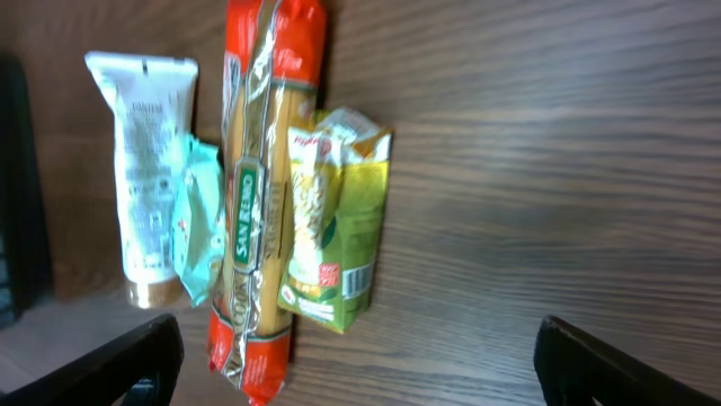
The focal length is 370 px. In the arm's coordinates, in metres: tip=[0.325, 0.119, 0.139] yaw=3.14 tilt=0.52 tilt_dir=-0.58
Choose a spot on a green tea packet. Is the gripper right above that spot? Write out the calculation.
Green tea packet: at (198, 209)
Where the gripper would land: (461, 225)
Offset right in the image ≈ -0.185 m
Offset up in the image ≈ 0.001 m
Image right, in the arm's axes = (cos(yaw), sin(yaw)) = (cos(3.14), sin(3.14)) = (-1.000, 0.002)
Image up, in the arm's axes = (-sin(yaw), cos(yaw)) = (-0.002, -1.000)
Move = offset right × image right + offset up × image up = -0.185 × (-1.000, 0.002) + 0.001 × (-0.002, -1.000) = (0.185, -0.001) m
New position = tip + move = (0.325, 0.119) + (0.185, -0.001) = (0.510, 0.118) m
Distance to move = √(0.185² + (-0.001)²) = 0.185 m
Lined up (within 0.02 m)? 0.185 ≥ 0.02, so no
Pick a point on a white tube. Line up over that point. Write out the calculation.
White tube: at (147, 84)
Where the gripper would land: (461, 225)
Offset right in the image ≈ -0.238 m
Offset up in the image ≈ 0.096 m
Image right, in the arm's axes = (cos(yaw), sin(yaw)) = (cos(3.14), sin(3.14)) = (-1.000, 0.002)
Image up, in the arm's axes = (-sin(yaw), cos(yaw)) = (-0.002, -1.000)
Move = offset right × image right + offset up × image up = -0.238 × (-1.000, 0.002) + 0.096 × (-0.002, -1.000) = (0.238, -0.096) m
New position = tip + move = (0.325, 0.119) + (0.238, -0.096) = (0.563, 0.023) m
Distance to move = √(0.238² + (-0.096)²) = 0.257 m
Lined up before moving (within 0.02 m)? 0.257 ≥ 0.02, so no
